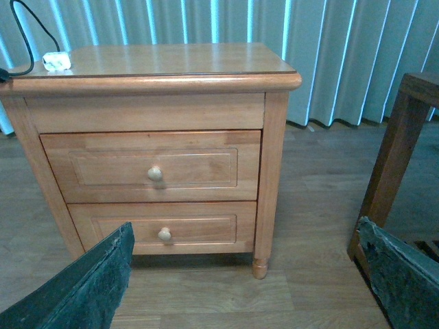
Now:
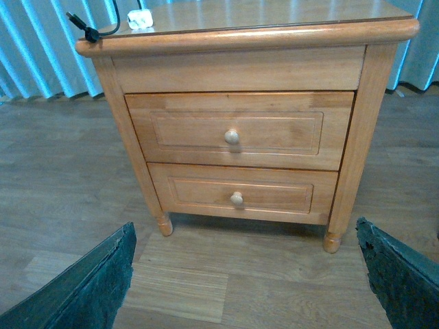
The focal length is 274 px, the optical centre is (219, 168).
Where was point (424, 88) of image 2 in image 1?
[329, 124]
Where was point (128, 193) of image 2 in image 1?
[48, 239]
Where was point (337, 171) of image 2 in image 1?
[255, 200]
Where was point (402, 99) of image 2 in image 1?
[313, 134]
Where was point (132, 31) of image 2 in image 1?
[48, 72]
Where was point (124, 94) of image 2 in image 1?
[39, 134]
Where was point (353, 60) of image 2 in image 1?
[256, 104]
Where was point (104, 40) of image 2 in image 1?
[15, 80]
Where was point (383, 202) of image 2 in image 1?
[302, 225]
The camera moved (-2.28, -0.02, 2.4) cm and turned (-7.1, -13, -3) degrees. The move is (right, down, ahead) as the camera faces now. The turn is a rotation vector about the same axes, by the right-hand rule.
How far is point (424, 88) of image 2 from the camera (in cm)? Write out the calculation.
In image 1: (329, 124)
Lens distortion: small
Corrected for the turn = (329, 124) rotated by (7.1, 13, 3) degrees = (418, 88)
Disparity in x = 418 - 424 = -6 px, too small to triangulate
Depth ≈ 131.1 cm
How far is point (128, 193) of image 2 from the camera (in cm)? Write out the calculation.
In image 1: (48, 239)
Lens distortion: small
Corrected for the turn = (48, 239) rotated by (7.1, 13, 3) degrees = (125, 192)
Disparity in x = 125 - 128 = -3 px, too small to triangulate
Depth ≈ 89.0 cm
